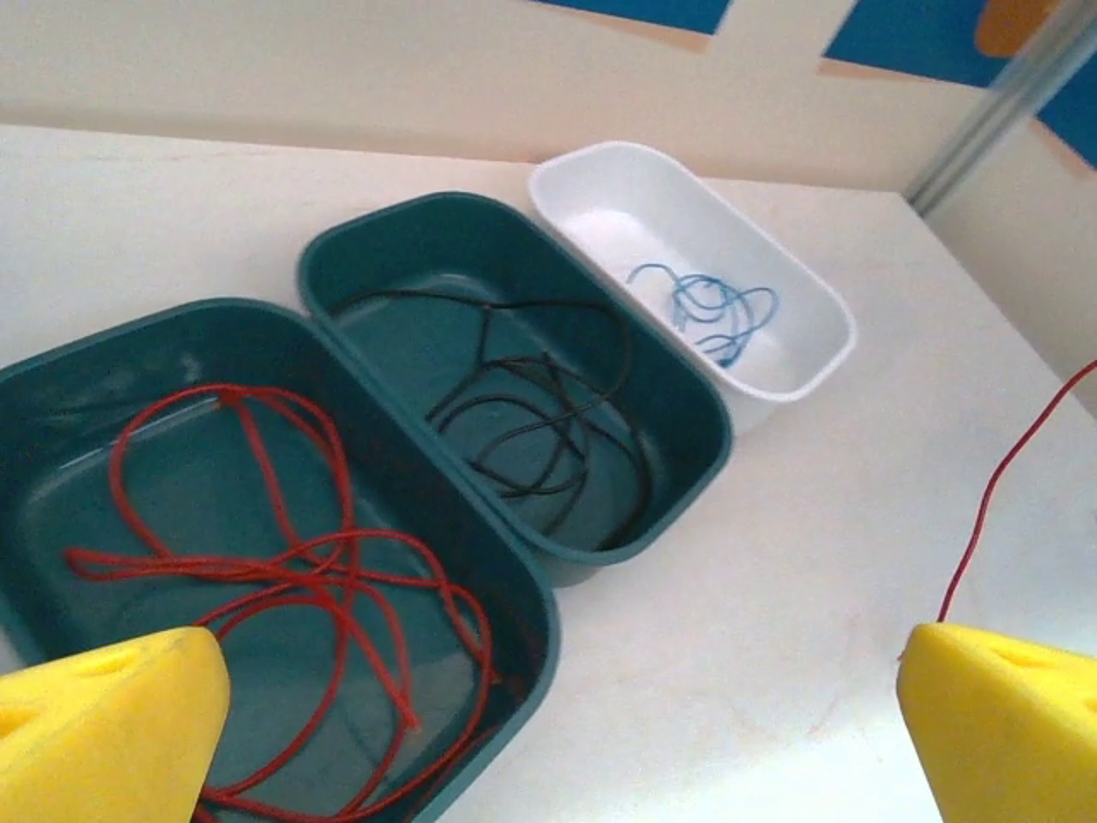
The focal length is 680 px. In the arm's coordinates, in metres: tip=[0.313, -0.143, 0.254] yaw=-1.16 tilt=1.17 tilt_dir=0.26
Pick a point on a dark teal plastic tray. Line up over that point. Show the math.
Dark teal plastic tray: pixel (65, 402)
Spot straight below the gripper: below the picture
Gap right in the picture ~ -0.165 m
Gap up in the picture ~ 0.160 m
Picture right, in the arm's axes = (cos(yaw), sin(yaw)) = (cos(-1.16), sin(-1.16)) = (0.399, -0.917)
Picture up, in the arm's axes = (-sin(yaw), cos(yaw)) = (0.917, 0.399)
Move = gap right * picture right + gap up * picture up = -0.165 * (0.399, -0.917) + 0.160 * (0.917, 0.399) = (0.081, 0.215) m
New position = tip + move = (0.313, -0.143) + (0.081, 0.215) = (0.394, 0.072) m
Length of the move = sqrt(0.081**2 + 0.215**2) = 0.230 m
Lined up to begin with (within 0.02 m)? 0.230 >= 0.02, so no
